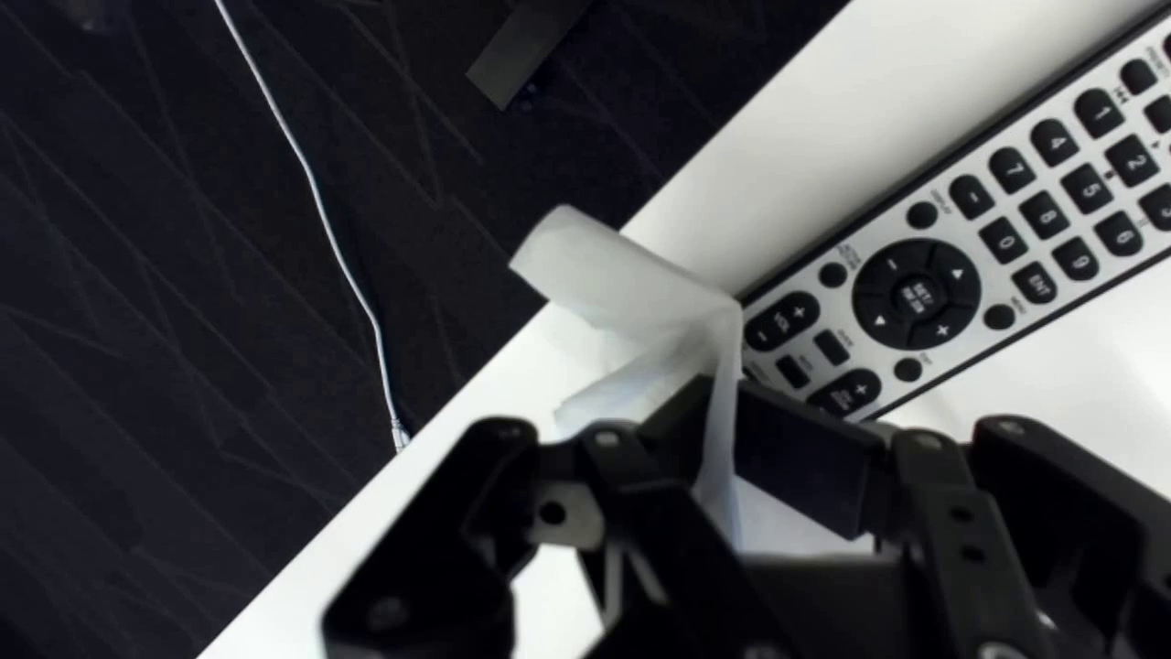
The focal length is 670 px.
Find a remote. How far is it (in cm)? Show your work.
Location: (971, 233)
Endpoints: (942, 170), (1044, 320)
Size in pixels = sqrt((1044 - 942)**2 + (320 - 170)**2) = 181 px
Real size ~ 4.7 cm
Depth = focal length * real size / size in pixels = 670 * 4.7 / 181 = 17.4 cm
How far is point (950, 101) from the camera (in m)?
0.17
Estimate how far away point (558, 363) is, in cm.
22.5
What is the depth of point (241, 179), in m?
1.13
